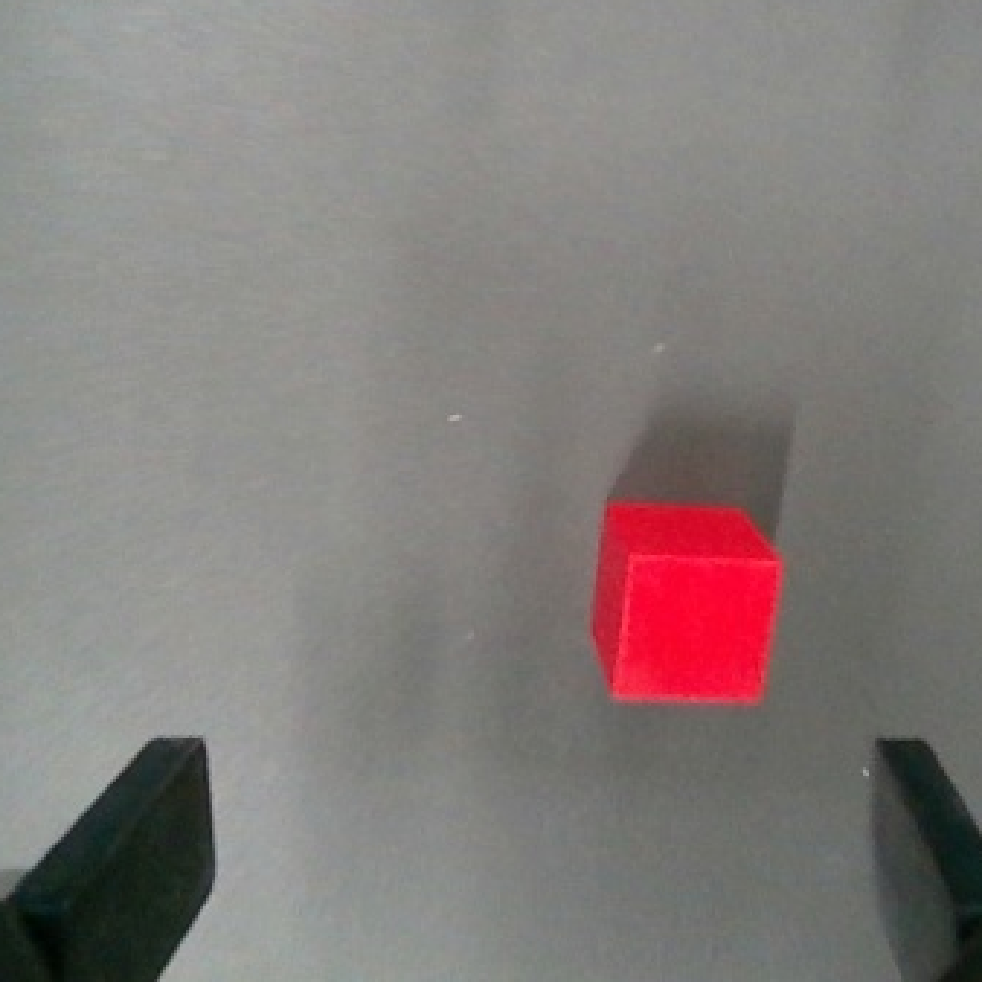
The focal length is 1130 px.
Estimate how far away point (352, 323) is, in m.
0.25
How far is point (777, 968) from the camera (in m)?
0.31
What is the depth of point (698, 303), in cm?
26.4
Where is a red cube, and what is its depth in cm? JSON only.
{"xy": [684, 611], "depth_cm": 23.8}
